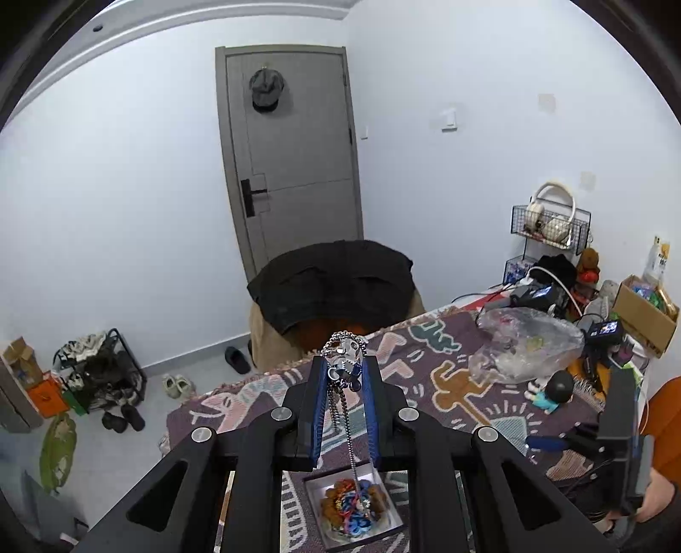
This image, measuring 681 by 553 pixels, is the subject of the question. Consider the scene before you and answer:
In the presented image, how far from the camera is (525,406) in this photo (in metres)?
0.383

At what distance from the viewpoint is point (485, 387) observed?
449 mm

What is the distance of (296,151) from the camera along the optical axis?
1441 mm

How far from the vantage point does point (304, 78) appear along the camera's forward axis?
1.225 metres

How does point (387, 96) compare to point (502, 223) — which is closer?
point (502, 223)

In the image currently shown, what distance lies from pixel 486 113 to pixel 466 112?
10.4cm

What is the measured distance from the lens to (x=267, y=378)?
0.499 m

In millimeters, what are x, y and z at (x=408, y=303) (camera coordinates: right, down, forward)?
(192, 21, 748)

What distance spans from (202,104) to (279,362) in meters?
1.479

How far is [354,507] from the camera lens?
25.6 cm

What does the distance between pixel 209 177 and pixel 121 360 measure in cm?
130.7

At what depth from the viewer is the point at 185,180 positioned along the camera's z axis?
47.50 inches

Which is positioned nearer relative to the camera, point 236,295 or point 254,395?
point 254,395

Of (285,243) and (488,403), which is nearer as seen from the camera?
(488,403)

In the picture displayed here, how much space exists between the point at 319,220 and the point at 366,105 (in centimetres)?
84.4

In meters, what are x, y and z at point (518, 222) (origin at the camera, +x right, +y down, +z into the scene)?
(0.574, -0.241, 0.691)

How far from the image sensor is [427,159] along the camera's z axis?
1105 mm

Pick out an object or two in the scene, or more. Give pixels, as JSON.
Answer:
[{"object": "silver chain necklace", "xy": [349, 429]}]
